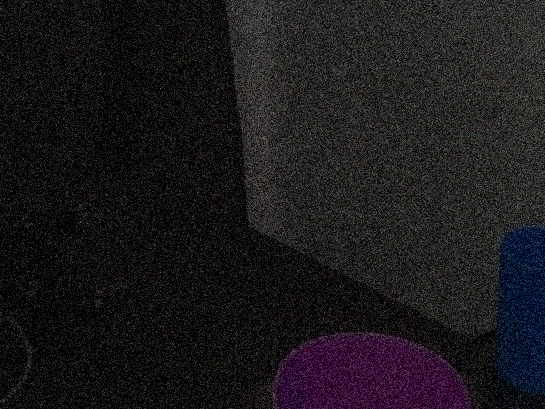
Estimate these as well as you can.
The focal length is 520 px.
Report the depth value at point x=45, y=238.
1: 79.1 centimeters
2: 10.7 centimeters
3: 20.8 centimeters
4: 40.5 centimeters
4: 40.5 centimeters
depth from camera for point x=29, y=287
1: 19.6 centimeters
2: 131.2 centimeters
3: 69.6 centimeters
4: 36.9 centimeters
4: 36.9 centimeters
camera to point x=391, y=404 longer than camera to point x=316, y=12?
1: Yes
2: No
2: No
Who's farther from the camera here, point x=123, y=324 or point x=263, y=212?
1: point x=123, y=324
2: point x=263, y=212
2: point x=263, y=212
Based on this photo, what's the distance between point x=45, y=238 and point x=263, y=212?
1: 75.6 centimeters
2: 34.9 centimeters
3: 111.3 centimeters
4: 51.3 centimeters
1: 75.6 centimeters
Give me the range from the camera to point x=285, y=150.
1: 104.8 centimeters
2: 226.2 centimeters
1: 104.8 centimeters
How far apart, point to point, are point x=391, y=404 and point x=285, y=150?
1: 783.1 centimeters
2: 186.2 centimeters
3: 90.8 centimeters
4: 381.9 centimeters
3: 90.8 centimeters
